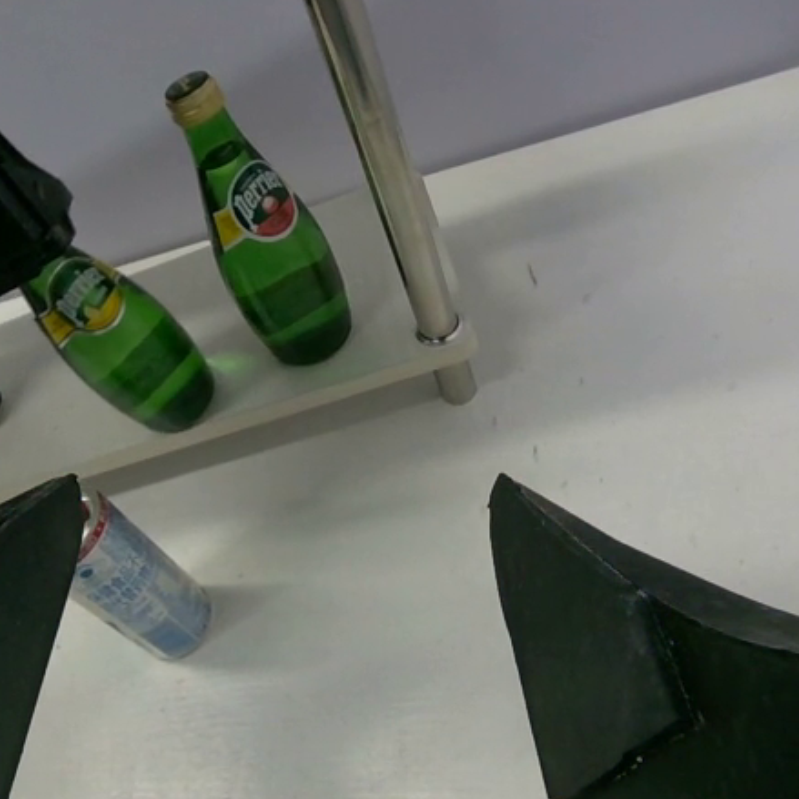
Can you tell how far the can at (130, 581) is from the camera (centimeters)? Just the number.
38.4
For alignment with the green bottle at (279, 268), is a left correction of the hand required? Write 1 for yes and 0 for no.
1
How far forward until the jaws are level with the green bottle at (279, 268) (centimeters)? Just the number.
24.4
Does the can at (130, 581) lie on the left-hand or right-hand side of the gripper?
left
